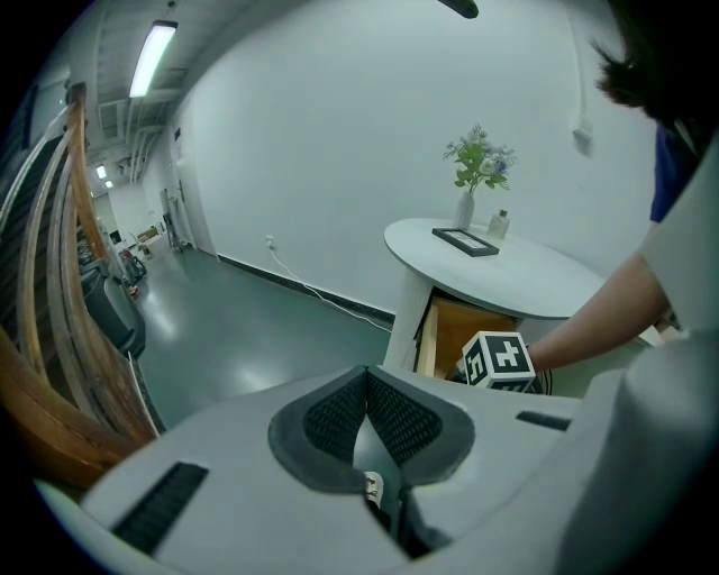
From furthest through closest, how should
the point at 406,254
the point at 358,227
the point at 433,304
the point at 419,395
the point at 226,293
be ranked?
the point at 226,293 → the point at 358,227 → the point at 433,304 → the point at 406,254 → the point at 419,395

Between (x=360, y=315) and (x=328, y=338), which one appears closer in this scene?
(x=328, y=338)

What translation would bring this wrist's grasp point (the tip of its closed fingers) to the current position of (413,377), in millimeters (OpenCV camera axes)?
(20, -3, -28)

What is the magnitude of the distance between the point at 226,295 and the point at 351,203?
142.2 cm

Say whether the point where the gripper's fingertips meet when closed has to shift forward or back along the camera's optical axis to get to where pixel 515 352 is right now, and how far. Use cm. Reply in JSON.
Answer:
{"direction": "forward", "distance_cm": 4.6}

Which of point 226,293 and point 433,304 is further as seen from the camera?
point 226,293

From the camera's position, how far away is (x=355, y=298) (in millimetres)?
1189

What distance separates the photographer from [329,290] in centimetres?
125.5

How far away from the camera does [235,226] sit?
1.391 metres

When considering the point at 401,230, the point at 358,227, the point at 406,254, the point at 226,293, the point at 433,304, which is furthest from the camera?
the point at 226,293

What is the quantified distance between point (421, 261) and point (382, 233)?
23.57 inches

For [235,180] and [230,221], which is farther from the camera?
[230,221]

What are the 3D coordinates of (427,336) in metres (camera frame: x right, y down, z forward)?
(0.138, 0.109, 0.336)

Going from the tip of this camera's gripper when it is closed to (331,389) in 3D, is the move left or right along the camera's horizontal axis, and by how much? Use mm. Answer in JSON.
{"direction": "left", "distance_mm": 22}

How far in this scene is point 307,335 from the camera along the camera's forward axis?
108.4 centimetres

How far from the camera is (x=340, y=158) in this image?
0.735 metres

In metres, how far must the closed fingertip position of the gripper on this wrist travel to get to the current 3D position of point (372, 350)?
0.971

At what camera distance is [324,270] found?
117.5cm

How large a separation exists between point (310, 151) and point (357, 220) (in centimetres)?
48.1

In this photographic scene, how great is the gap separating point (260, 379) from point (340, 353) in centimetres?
50.1

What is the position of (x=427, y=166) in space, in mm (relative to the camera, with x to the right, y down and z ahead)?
(278, -505, 612)

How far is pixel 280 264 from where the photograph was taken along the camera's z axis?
1354 millimetres

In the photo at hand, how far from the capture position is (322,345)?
1028mm

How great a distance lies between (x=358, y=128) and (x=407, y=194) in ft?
1.296

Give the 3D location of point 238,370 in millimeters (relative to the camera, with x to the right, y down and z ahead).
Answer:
(-741, 514, 822)

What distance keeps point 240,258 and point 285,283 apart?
2.396 feet

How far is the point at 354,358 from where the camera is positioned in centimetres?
96.3
